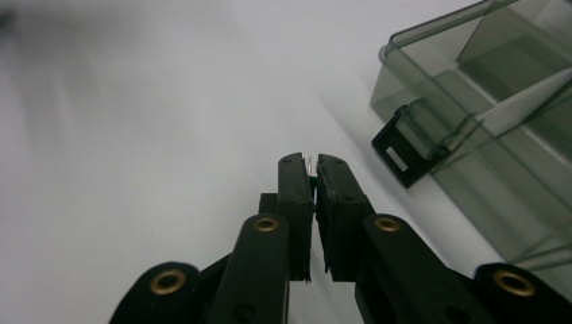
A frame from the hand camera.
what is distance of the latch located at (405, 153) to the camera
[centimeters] about 12 cm
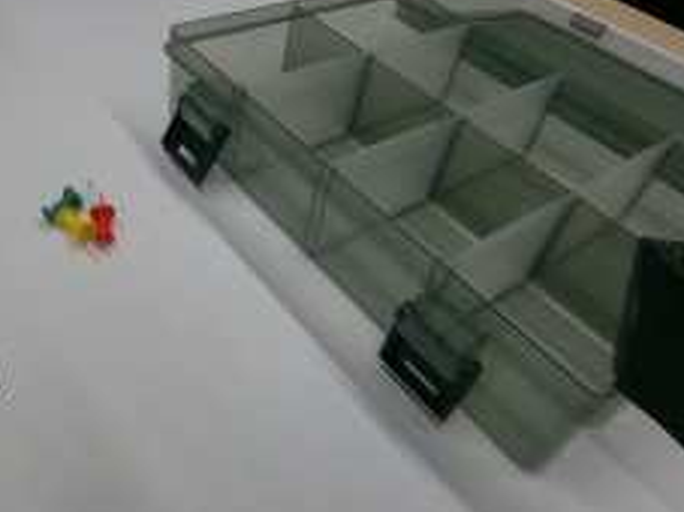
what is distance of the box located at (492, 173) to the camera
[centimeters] about 24 cm
